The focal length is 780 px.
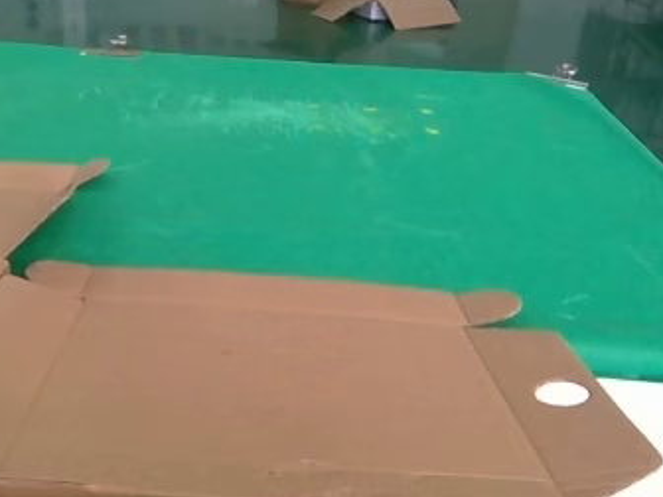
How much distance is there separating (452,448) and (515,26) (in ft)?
11.668

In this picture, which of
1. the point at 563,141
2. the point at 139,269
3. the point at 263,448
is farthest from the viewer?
the point at 563,141

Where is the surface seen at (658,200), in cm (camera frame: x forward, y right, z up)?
(66.9, 26.3, 3.9)

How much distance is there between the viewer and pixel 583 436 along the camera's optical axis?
0.364 meters

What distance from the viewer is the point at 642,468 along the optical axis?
34.1 cm

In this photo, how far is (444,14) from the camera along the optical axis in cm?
347.3

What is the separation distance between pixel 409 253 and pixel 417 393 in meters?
0.178

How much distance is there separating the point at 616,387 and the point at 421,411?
0.153 meters

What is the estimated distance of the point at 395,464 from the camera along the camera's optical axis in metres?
0.335

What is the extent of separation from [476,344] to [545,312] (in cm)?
8.1

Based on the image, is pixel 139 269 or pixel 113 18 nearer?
pixel 139 269

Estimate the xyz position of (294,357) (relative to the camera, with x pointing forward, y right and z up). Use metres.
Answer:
(0.411, -0.020, -0.058)

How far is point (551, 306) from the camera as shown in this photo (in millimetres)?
515

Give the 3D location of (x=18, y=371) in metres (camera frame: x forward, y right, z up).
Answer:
(0.353, -0.149, -0.059)

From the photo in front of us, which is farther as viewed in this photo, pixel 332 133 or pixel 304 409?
pixel 332 133

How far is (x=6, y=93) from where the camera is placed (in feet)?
2.557

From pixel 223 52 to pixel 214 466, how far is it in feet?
9.888

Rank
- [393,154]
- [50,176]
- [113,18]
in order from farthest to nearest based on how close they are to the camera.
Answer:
[113,18] > [393,154] > [50,176]

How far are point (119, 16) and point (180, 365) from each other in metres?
3.472

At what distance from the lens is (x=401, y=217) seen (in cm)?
60.2

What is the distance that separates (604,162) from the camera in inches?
28.55

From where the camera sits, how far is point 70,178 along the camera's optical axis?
0.606m

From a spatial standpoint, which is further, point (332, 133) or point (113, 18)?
point (113, 18)
